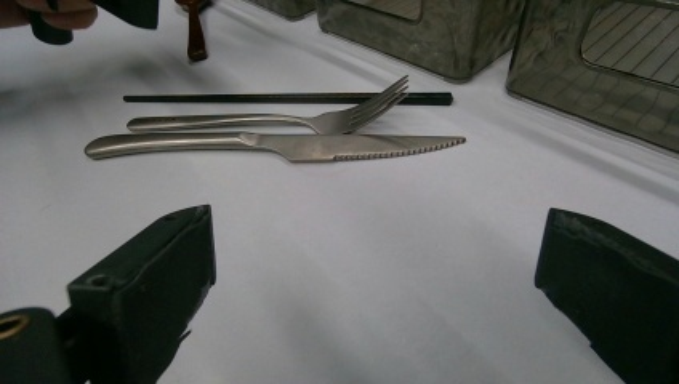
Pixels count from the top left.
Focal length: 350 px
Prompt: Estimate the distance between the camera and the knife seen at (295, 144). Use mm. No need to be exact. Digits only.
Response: 199

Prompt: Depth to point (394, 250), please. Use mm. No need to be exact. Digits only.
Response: 150

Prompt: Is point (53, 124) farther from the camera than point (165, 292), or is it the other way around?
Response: point (53, 124)

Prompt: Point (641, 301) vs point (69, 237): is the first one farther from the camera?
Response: No

